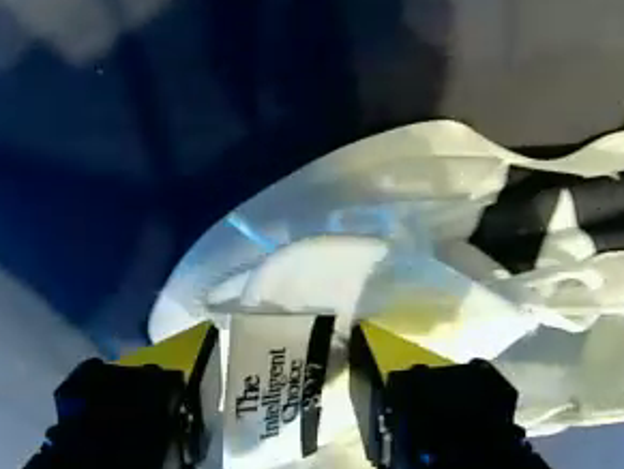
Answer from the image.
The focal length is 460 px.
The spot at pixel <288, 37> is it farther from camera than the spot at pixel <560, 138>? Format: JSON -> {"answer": false}
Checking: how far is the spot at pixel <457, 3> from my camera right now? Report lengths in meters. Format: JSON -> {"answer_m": 0.160}
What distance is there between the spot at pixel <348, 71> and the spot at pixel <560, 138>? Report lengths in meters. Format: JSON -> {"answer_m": 0.108}
